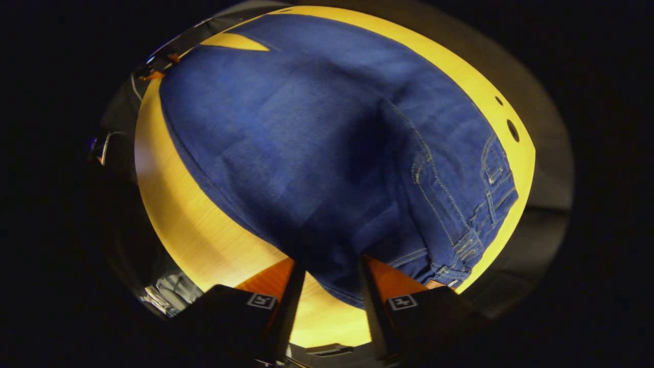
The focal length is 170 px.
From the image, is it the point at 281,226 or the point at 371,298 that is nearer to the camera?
the point at 371,298

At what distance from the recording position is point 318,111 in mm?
118

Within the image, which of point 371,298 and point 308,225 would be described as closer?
point 371,298

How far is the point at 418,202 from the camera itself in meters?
0.124

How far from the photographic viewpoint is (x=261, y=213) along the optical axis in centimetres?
12.0

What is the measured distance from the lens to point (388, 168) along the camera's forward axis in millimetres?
133

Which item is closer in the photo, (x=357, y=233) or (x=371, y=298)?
(x=371, y=298)

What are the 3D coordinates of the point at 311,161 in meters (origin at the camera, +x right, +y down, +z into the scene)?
(-0.012, -0.023, 0.121)

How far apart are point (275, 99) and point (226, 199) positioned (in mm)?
102

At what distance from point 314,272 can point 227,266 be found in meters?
0.088

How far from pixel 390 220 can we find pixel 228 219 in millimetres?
138

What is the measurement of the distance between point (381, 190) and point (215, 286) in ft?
0.471

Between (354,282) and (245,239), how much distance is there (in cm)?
10.6

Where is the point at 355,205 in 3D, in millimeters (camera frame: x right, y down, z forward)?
(22, 15, 126)

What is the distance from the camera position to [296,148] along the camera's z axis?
119 millimetres

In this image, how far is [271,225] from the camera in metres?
0.121

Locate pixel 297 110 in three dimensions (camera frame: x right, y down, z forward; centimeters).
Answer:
(-2.5, -7.1, 11.6)

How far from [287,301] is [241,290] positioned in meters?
0.028

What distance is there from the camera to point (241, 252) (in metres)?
0.123

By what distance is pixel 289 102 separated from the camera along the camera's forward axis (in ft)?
0.377

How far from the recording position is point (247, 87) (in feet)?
0.359
